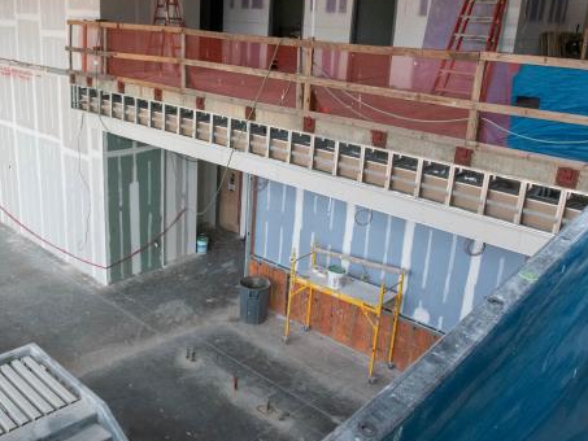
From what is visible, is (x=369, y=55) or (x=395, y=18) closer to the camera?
(x=369, y=55)

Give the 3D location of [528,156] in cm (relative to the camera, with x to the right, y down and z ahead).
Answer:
(268, -75, 770)

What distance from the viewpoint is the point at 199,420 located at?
10.4m

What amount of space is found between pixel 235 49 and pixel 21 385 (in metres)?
6.34

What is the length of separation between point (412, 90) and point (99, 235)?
9.17m

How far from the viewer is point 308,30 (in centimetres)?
1578

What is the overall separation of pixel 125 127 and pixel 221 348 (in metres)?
5.18

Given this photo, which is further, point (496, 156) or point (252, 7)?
point (252, 7)

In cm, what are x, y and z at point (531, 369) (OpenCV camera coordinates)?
(60, 38, 168)

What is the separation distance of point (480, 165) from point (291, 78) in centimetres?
301

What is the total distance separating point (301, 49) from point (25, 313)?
28.7 ft

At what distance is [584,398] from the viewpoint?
7.95 ft

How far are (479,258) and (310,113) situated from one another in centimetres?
402

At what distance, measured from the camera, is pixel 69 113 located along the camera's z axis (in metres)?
14.6

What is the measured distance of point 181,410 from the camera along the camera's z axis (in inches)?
418

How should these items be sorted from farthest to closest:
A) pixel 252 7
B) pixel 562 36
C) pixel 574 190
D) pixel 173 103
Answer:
pixel 252 7 > pixel 562 36 > pixel 173 103 > pixel 574 190

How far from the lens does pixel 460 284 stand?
11.3m

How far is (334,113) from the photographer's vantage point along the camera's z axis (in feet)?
30.4

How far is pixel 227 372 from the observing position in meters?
11.8

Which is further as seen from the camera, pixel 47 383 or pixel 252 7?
pixel 252 7

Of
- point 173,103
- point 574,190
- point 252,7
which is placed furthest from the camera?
point 252,7

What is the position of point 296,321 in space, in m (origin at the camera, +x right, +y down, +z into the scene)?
(0.00, 2.20, 13.63)

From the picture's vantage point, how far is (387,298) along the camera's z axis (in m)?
12.0
